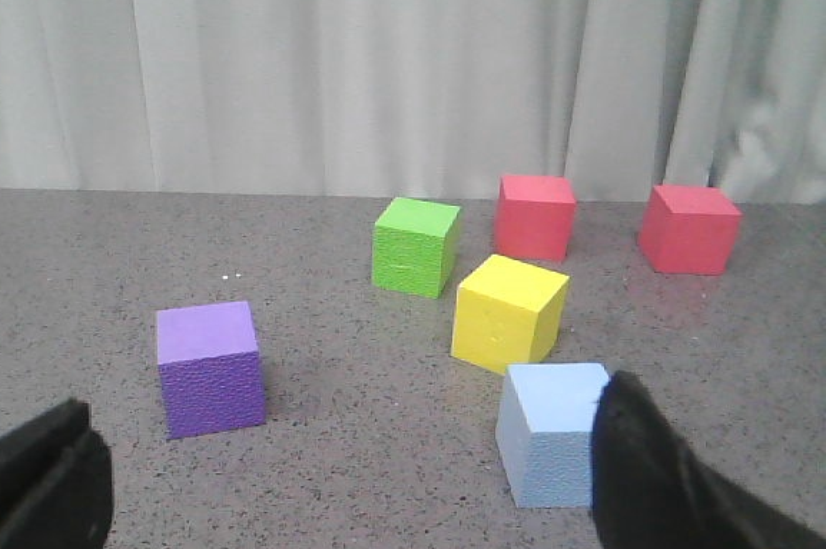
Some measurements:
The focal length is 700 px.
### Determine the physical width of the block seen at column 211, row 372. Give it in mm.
59 millimetres wide.

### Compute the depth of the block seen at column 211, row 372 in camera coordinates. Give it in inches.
Approximately 16.6 inches.

